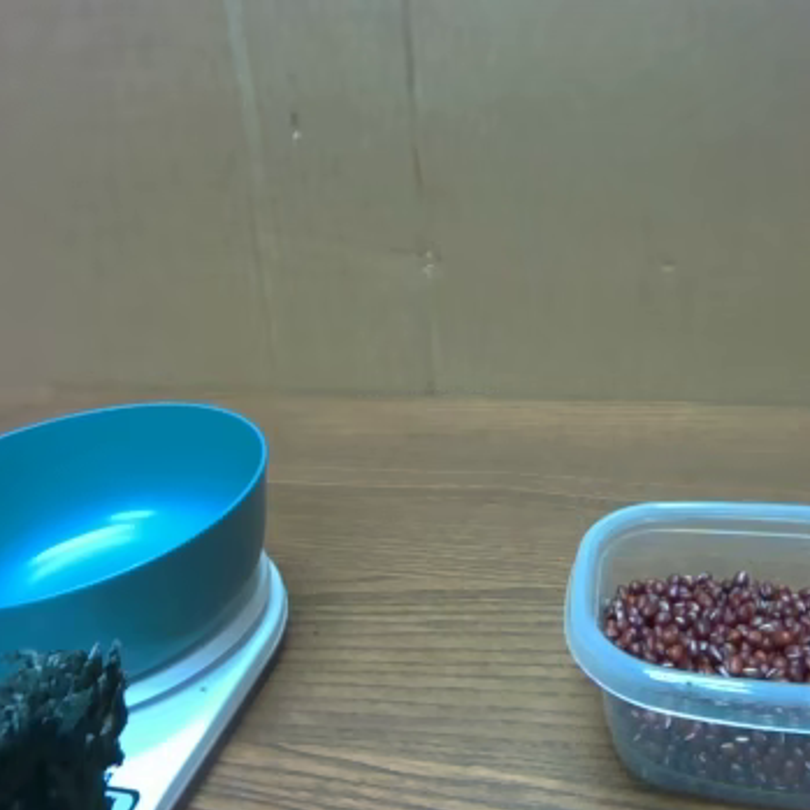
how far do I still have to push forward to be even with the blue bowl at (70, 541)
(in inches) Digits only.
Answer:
9.8
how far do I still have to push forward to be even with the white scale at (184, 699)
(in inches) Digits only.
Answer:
6.5
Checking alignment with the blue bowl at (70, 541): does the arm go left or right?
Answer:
left
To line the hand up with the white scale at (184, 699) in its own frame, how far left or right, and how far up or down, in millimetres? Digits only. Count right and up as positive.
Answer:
(-132, -169)
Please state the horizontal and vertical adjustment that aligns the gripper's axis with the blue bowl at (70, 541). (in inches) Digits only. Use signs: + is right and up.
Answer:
(-8.6, -5.8)
